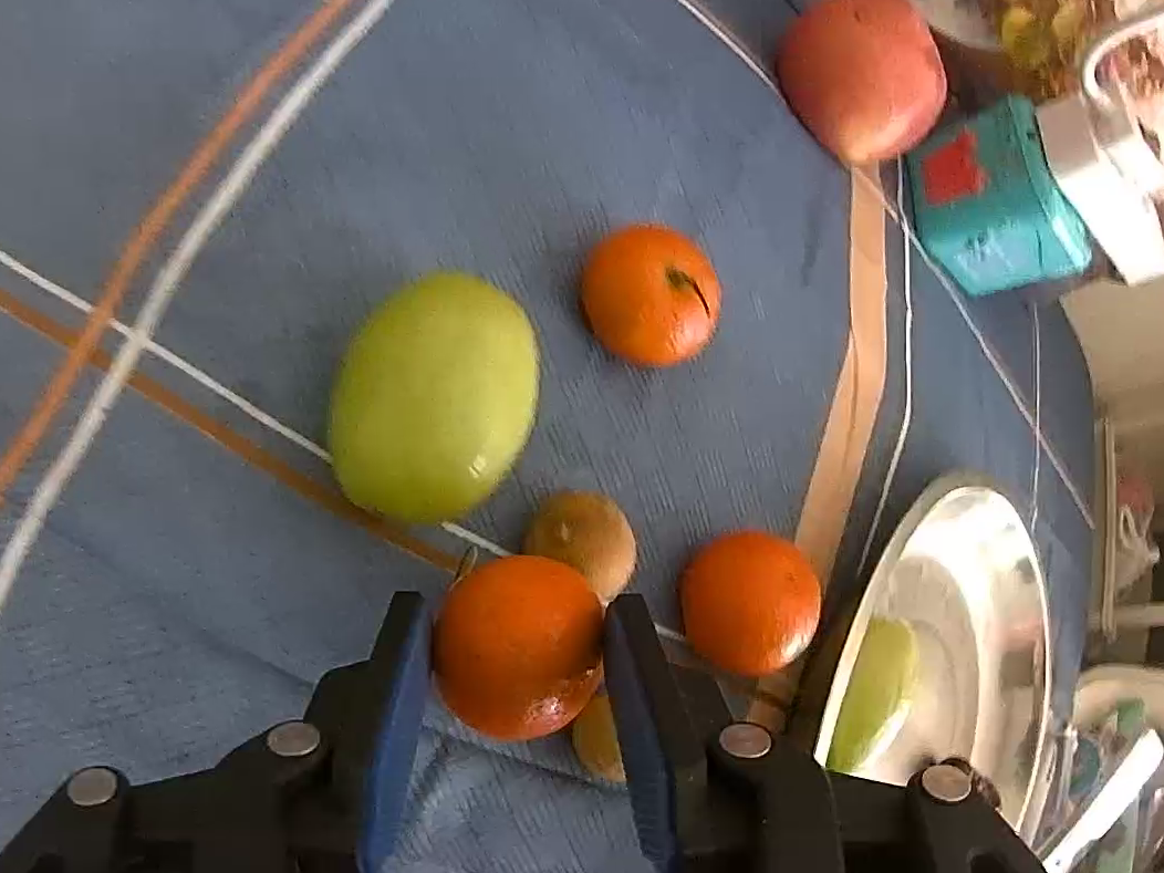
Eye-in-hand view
[request] Considering only the image's vertical axis, to reach the orange near (519, 629), which way does the green fruit near (439, 378) need to move?
[reply] down
[request] Hey, quick question: would the green fruit near (439, 378) be too wide for the gripper if the fingers open to 0.06 meters? True or false?
[reply] false
